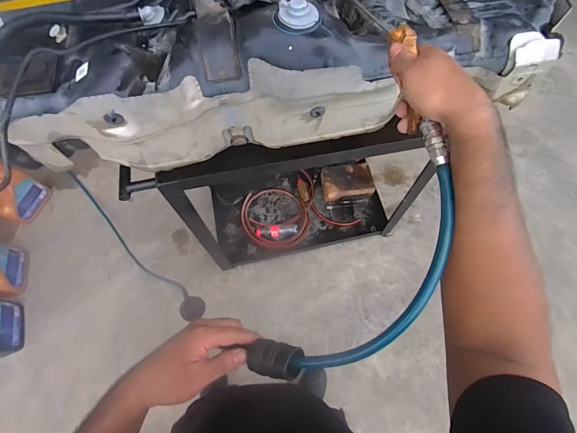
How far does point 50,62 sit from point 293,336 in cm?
128.3

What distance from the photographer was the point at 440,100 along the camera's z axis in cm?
31.0

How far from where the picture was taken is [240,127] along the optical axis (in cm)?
70.3

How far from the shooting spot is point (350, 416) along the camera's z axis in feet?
4.739

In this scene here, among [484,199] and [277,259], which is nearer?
[484,199]

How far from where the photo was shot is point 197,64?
57.6 centimetres

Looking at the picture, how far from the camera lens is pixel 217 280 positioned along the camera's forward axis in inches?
62.25

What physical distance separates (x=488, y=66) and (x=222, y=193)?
1.196m

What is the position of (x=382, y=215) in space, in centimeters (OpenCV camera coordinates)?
(46.2, -0.6, 156.9)

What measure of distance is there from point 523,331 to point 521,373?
3.5 cm

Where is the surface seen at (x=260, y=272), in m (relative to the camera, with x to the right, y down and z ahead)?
(-0.130, 0.262, 1.556)

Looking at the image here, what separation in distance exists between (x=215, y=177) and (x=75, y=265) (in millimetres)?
807

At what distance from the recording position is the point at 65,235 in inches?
66.65

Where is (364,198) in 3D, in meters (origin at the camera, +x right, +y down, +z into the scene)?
(0.372, -0.090, 1.565)

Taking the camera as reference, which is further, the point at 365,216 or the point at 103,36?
the point at 365,216

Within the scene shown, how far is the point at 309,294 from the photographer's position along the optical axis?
153.8 cm

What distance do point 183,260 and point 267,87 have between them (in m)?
1.247

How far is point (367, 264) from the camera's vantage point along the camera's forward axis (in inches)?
61.95

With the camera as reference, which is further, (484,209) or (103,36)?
(103,36)

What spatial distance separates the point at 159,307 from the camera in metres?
1.623

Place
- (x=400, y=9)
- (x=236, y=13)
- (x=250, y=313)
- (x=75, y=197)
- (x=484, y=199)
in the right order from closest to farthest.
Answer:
(x=484, y=199), (x=236, y=13), (x=400, y=9), (x=250, y=313), (x=75, y=197)

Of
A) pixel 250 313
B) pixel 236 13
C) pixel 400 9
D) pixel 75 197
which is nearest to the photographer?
pixel 236 13

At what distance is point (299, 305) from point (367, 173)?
71.6 cm
